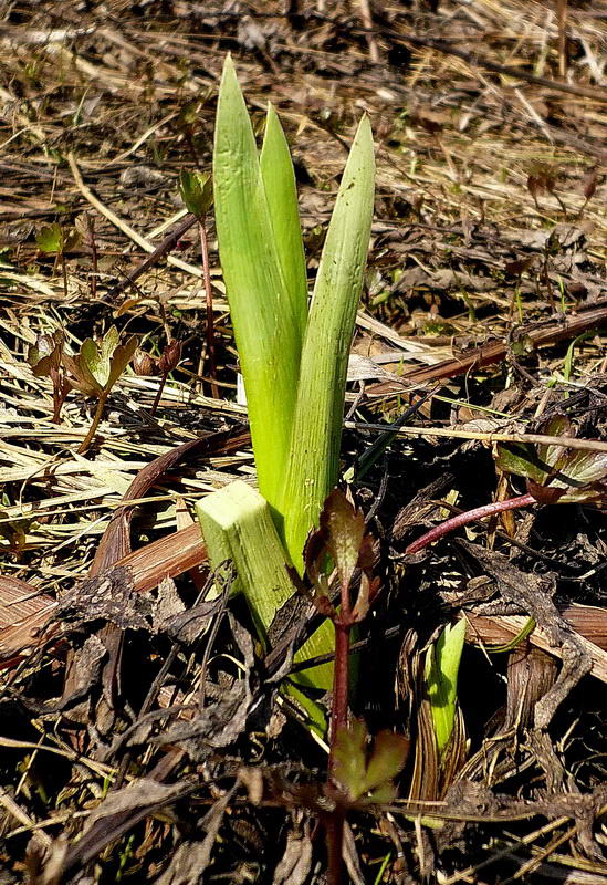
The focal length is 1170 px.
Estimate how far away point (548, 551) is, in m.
0.362
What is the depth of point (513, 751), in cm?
32.6
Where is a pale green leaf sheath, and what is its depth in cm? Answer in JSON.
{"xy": [328, 350], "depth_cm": 29.7}
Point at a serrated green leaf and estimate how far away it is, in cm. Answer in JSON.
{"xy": [351, 758], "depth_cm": 26.4}
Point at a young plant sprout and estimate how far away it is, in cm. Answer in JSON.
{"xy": [281, 355], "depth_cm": 30.4}
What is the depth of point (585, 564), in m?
0.361
